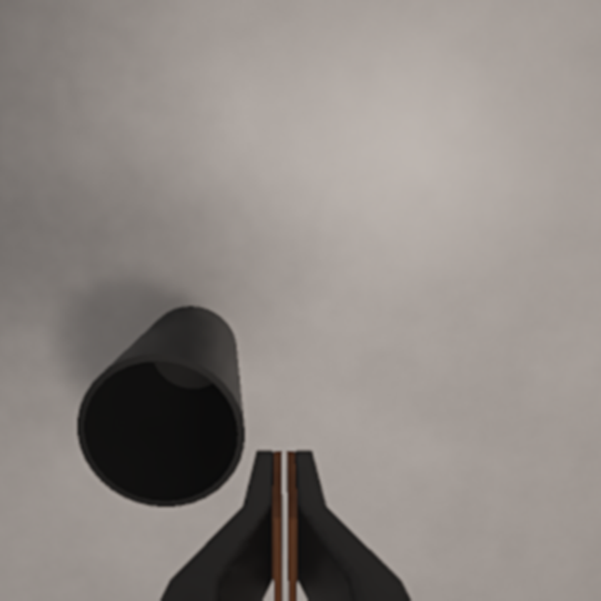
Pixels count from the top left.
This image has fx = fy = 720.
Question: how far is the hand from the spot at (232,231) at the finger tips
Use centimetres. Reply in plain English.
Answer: It's 22.3 cm.

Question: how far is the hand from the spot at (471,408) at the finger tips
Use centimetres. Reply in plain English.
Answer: It's 25.6 cm.

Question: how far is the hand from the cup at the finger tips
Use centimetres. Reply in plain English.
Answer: It's 21.0 cm.

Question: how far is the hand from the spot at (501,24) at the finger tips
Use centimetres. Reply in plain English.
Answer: It's 27.0 cm.

